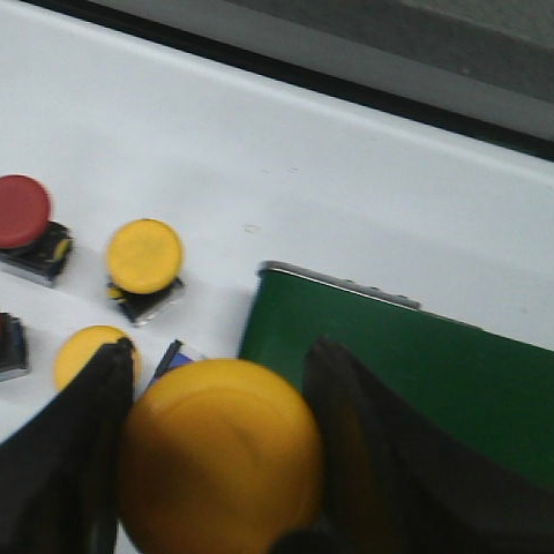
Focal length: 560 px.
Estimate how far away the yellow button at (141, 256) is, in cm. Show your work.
Physical size ≈ 3.6 cm
Edge pixels: (106, 256), (181, 256)
Size in the image = 181 − 106 = 75 px
Distance from the camera = focal length × physical size / size in the image = 560 × 3.6 / 75 = 26.9 cm
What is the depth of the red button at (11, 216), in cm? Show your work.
Physical size ≈ 3.6 cm
Edge pixels: (11, 176), (11, 247)
Size in the image = 247 − 176 = 71 px
Distance from the camera = focal length × physical size / size in the image = 560 × 3.6 / 71 = 28.4 cm
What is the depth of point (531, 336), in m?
0.354
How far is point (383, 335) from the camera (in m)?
0.274
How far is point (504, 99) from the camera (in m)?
0.370
